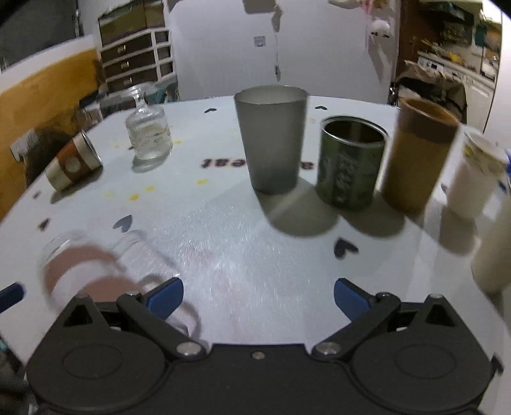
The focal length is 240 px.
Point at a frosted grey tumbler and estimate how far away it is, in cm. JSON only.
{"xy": [270, 111], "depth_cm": 20.1}
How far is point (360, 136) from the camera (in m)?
0.250
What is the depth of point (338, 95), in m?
1.029
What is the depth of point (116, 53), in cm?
77.2
